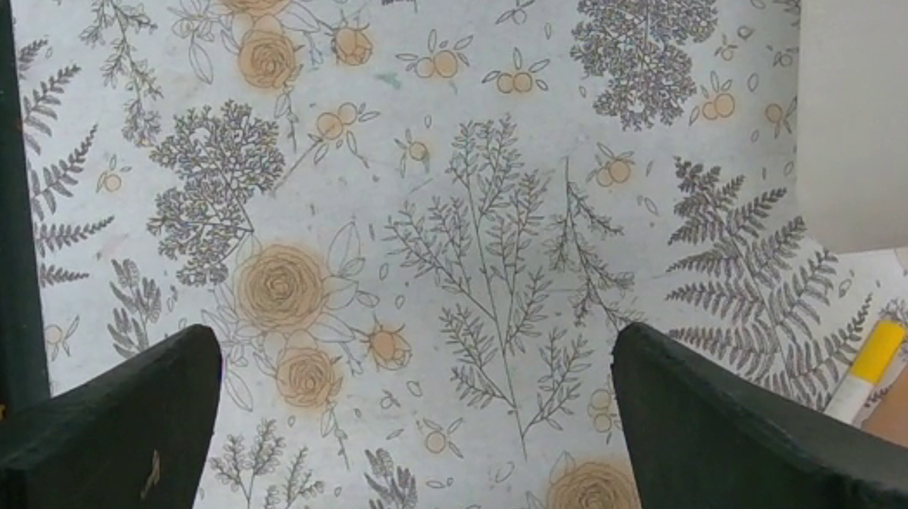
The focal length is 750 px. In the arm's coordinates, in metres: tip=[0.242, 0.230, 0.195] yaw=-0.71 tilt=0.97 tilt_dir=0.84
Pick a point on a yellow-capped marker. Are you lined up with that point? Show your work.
Yellow-capped marker: at (884, 343)
Spot straight below the gripper: (408, 329)
Gap right in the picture ~ 0.216 m
Gap up in the picture ~ -0.008 m
Picture right, in the arm's axes = (cos(yaw), sin(yaw)) = (cos(-0.71), sin(-0.71)) = (0.758, -0.652)
Picture up, in the arm's axes = (-sin(yaw), cos(yaw)) = (0.652, 0.758)
Move = gap right * picture right + gap up * picture up = 0.216 * (0.758, -0.652) + (-0.008) * (0.652, 0.758) = (0.159, -0.147) m
New position = tip + move = (0.242, 0.230) + (0.159, -0.147) = (0.401, 0.083) m
Distance to move = sqrt(0.159**2 + (-0.147)**2) = 0.217 m
Lined up (within 0.02 m)? 0.217 >= 0.02, so no
